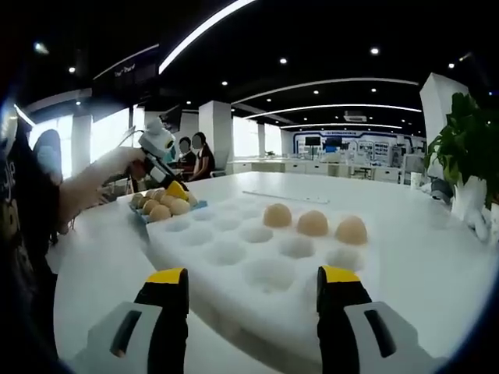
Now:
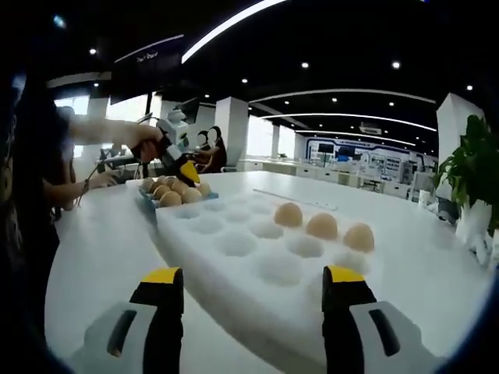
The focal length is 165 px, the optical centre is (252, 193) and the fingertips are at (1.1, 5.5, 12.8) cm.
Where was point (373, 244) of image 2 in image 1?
[367, 236]
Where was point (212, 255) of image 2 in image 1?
[203, 267]
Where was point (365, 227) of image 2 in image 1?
[356, 219]
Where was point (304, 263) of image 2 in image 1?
[297, 265]
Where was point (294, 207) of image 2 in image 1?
[282, 208]
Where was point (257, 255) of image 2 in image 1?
[248, 261]
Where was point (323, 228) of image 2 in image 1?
[314, 226]
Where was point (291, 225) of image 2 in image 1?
[280, 226]
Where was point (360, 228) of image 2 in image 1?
[351, 222]
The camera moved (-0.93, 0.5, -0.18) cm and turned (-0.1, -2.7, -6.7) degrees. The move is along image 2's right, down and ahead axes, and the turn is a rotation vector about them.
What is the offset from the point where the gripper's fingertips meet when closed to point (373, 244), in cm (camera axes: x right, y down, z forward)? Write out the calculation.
Same point in image 1: (367, 236)
Lens distortion: too large to triangulate
Depth by eye ≈ 15.1 cm
Right of the camera ≈ 14.6 cm
Down from the camera ≈ 6.1 cm
From the fingertips = (right, down, depth) − fingertips = (14.6, 6.1, 15.1) − (1.1, 5.5, 12.8) = (13.5, 0.6, 2.3) cm
Between the fingers? no
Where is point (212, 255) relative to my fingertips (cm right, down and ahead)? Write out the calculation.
Same point in image 1: (203, 267)
Lens distortion: small
Corrected for the turn = (203, 267) rotated by (0.1, 2.7, 6.7) degrees = (203, 260)
Shift in x = 203 − 212 = -9 px, too small to triangulate
Depth by eye ≈ 14.3 cm
Right of the camera ≈ -3.7 cm
Down from the camera ≈ 5.9 cm
From the fingertips = (right, down, depth) − fingertips = (-3.7, 5.9, 14.3) − (1.1, 5.5, 12.8) = (-4.8, 0.4, 1.5) cm
Between the fingers? no
